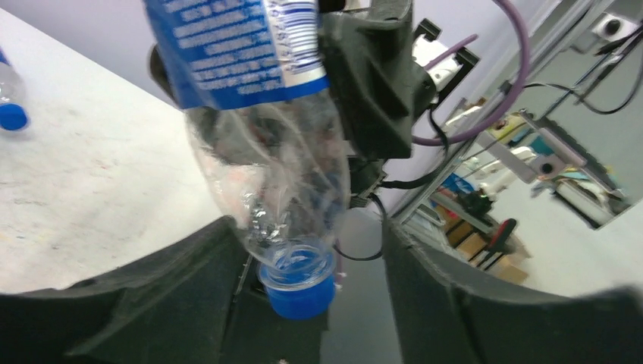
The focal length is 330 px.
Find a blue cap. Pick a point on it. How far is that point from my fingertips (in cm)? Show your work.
Where the fingertips would meet: pixel (308, 223), depth ≈ 14.9 cm
Blue cap: pixel (14, 119), depth ≈ 39.5 cm
Forward = object depth − fingertip depth = 39.5 − 14.9 = 24.6 cm
Right of the fingertips ≈ -36.7 cm
Down from the fingertips ≈ -9.8 cm
Total distance = √(forward² + right² + down²) = √(24.6² + (-36.7)² + (-9.8)²) = 45.3 cm
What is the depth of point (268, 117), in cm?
9.4
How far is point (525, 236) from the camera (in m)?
2.37
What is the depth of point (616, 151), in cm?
205.4
